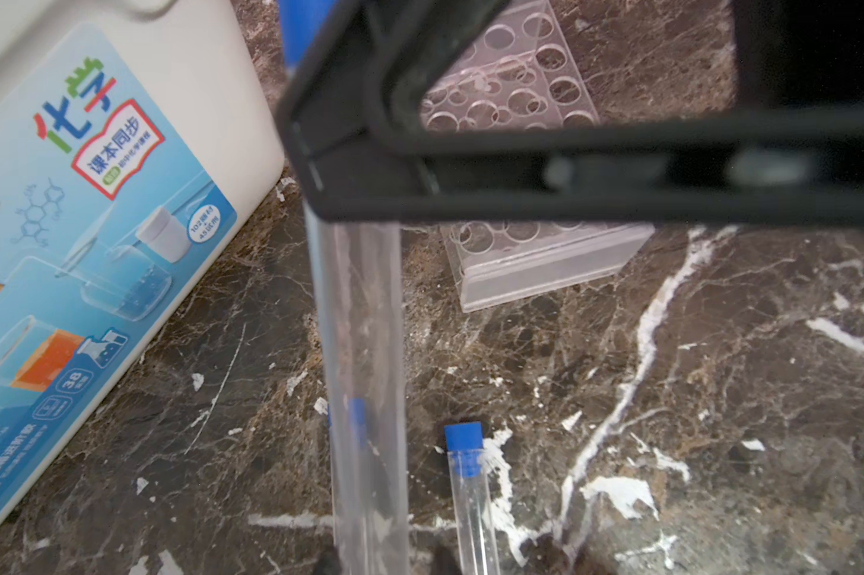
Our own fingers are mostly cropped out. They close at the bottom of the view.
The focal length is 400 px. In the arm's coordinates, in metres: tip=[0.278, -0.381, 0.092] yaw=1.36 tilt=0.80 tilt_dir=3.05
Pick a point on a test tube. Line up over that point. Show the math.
Test tube: pixel (463, 434)
Going straight down, the gripper lands at: (403, 532)
Gap right in the image ~ 0.027 m
Gap up in the image ~ 0.036 m
Image right, in the arm's axes = (cos(yaw), sin(yaw)) = (cos(1.36), sin(1.36)) = (0.209, 0.978)
Image up, in the arm's axes = (-sin(yaw), cos(yaw)) = (-0.978, 0.209)
Move = gap right * image right + gap up * image up = 0.027 * (0.209, 0.978) + 0.036 * (-0.978, 0.209) = (-0.030, 0.034) m
Goal = tip + move = (0.278, -0.381) + (-0.030, 0.034) = (0.248, -0.347) m
Distance to move = sqrt((-0.030)**2 + 0.034**2) = 0.045 m
Lined up to begin with (within 0.02 m)? 0.045 >= 0.02, so no
